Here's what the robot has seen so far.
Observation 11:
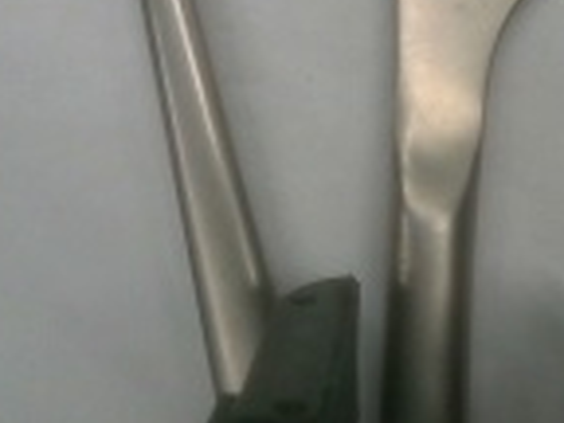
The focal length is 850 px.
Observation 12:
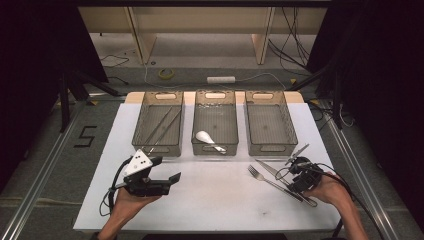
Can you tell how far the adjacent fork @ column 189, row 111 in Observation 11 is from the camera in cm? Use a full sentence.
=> The range from the camera to the adjacent fork @ column 189, row 111 in Observation 11 is 11.7 cm.
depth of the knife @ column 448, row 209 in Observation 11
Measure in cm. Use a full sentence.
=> The picture puts the knife @ column 448, row 209 in Observation 11 at a depth of 11.4 cm.
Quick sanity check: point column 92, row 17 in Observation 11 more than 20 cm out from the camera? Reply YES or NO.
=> NO
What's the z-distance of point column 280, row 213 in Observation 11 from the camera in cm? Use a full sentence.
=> The range from the camera to point column 280, row 213 in Observation 11 is 11.7 cm.
